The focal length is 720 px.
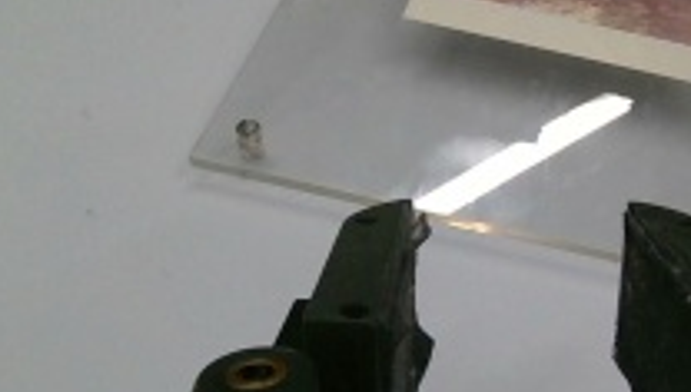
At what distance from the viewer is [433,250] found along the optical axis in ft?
0.739

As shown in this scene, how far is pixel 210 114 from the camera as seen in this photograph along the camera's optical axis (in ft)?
0.906

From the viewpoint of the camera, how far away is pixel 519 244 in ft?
0.752

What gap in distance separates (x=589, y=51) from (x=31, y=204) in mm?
201

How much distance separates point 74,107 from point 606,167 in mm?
192

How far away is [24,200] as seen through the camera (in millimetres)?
236

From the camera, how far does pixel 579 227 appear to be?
237mm

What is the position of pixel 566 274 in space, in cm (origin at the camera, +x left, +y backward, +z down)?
(-7.0, -21.9, 2.4)

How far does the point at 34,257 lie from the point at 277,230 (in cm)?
6.7

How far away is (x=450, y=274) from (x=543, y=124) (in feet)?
0.314

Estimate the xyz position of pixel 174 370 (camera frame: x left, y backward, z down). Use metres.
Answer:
(0.042, -0.189, 0.044)

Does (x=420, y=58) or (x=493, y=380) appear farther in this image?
(x=420, y=58)

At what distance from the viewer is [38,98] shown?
278mm

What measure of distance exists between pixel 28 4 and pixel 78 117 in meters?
0.087

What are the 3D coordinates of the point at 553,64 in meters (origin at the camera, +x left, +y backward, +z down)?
(-0.094, -0.320, -0.059)

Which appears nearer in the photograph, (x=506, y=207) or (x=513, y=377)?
(x=513, y=377)

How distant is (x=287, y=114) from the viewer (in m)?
0.277

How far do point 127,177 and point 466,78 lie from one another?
0.141 m

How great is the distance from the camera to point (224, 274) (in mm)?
215

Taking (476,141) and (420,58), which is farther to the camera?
(420,58)

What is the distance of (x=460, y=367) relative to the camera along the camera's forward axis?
19.1cm

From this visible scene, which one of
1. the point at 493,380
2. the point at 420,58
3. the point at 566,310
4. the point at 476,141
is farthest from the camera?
the point at 420,58

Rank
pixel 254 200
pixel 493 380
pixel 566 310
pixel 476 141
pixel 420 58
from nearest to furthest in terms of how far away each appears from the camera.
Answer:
pixel 493 380
pixel 566 310
pixel 254 200
pixel 476 141
pixel 420 58
